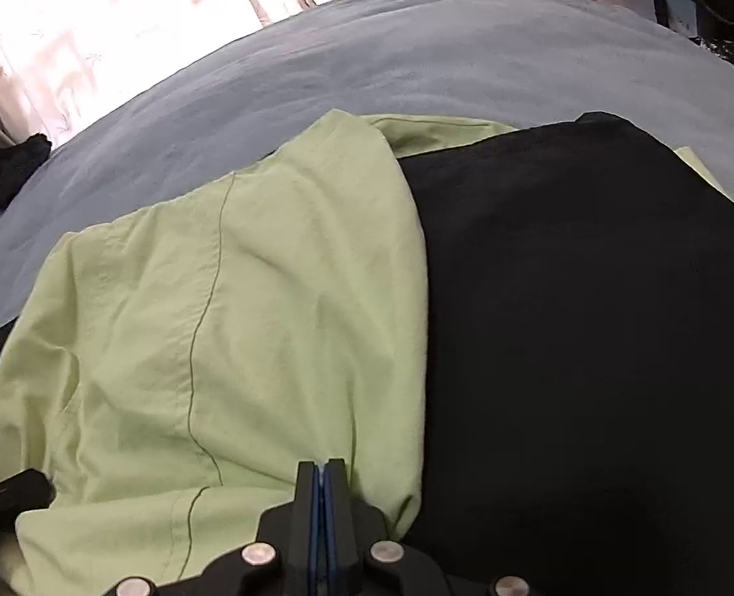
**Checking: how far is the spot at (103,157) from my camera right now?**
20.3 inches

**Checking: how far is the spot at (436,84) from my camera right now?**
11.9 inches

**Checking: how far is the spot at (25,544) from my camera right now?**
4.2 inches

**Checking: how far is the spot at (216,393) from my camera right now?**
5.4 inches

